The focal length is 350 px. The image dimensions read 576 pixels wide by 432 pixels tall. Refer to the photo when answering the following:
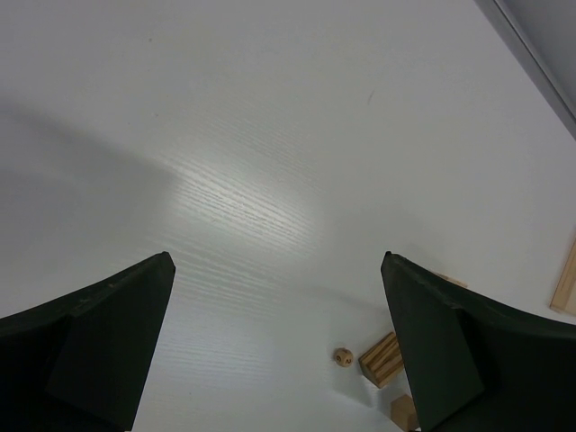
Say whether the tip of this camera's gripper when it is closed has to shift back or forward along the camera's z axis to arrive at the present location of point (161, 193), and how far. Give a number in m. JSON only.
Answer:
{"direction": "forward", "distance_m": 0.126}

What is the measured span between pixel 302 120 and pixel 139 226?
170 millimetres

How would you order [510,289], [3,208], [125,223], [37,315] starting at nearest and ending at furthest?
[37,315]
[3,208]
[125,223]
[510,289]

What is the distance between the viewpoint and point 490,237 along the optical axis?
52.1 cm

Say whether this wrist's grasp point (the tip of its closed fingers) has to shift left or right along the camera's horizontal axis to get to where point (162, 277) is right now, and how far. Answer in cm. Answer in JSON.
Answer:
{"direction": "left", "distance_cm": 4.4}

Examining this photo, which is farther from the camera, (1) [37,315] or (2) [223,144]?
(2) [223,144]

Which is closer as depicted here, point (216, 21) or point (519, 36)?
point (216, 21)

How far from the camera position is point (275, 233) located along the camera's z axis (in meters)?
0.334

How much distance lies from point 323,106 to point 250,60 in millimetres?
82

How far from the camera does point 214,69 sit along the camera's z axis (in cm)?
27.9

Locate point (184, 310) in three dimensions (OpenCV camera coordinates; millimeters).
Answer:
(-91, 81, 301)

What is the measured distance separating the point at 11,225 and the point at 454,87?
0.460 metres

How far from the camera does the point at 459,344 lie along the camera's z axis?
80mm

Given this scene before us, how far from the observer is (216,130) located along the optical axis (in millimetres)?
288

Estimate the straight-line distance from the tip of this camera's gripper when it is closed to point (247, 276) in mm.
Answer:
184

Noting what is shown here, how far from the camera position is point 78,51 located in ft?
0.762

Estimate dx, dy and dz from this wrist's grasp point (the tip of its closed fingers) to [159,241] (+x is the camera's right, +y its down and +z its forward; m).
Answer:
(-0.098, 0.002, 0.131)

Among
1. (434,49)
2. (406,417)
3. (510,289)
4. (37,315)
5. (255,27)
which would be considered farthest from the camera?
(510,289)

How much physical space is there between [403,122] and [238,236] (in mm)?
225

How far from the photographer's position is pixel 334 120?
0.345 meters

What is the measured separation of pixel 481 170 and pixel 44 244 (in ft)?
1.647

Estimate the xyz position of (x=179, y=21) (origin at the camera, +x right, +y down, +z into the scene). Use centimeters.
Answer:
(-8.3, -14.5, 26.0)

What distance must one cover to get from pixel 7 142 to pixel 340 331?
0.345 m

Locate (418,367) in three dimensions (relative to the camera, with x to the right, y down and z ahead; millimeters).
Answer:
(39, 46, 107)

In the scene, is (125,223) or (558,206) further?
(558,206)

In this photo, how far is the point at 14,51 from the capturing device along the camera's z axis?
21.6 cm

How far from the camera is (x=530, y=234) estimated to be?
0.582m
